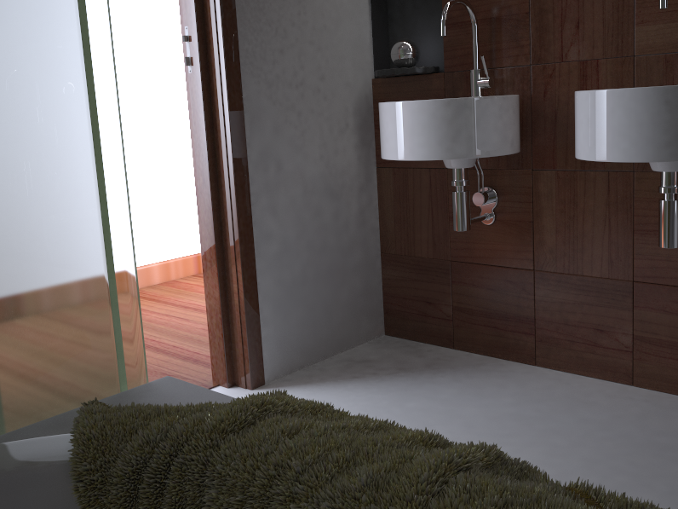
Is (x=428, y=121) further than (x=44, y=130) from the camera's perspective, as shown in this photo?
Yes

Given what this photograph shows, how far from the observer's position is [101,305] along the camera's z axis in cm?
115

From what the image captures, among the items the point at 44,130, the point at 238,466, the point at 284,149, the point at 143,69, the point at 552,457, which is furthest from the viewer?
the point at 143,69

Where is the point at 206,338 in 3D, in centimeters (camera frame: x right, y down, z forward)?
(-51, 33, 295)

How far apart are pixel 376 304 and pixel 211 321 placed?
26.7 inches

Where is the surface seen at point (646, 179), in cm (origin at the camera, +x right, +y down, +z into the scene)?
(86, -21, 209)

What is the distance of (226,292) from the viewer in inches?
93.7

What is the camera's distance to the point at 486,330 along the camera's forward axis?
8.36 feet

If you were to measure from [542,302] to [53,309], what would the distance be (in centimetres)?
167

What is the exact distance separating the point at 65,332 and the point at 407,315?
1789 mm

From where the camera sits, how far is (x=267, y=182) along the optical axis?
236cm

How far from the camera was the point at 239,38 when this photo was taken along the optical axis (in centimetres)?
223

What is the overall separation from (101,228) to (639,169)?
155 cm

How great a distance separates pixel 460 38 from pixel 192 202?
2102 mm

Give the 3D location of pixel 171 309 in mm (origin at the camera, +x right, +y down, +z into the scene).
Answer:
(-755, 245, 3429)

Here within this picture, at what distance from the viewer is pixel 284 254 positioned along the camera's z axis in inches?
96.2

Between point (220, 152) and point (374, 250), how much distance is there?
757 millimetres

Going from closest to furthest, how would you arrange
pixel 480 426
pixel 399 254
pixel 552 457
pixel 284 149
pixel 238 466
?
pixel 238 466 → pixel 552 457 → pixel 480 426 → pixel 284 149 → pixel 399 254

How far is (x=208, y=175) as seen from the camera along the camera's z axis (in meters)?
2.30

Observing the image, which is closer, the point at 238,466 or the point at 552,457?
the point at 238,466

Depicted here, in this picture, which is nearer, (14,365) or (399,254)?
(14,365)

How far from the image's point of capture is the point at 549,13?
2.19 meters

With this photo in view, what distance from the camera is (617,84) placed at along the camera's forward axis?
209 cm
